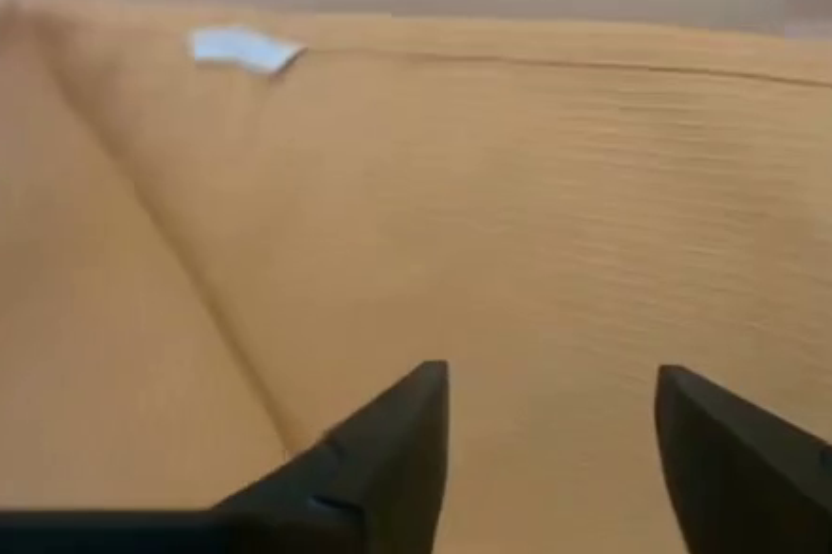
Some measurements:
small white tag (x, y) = <242, 50>
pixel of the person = No person visible.
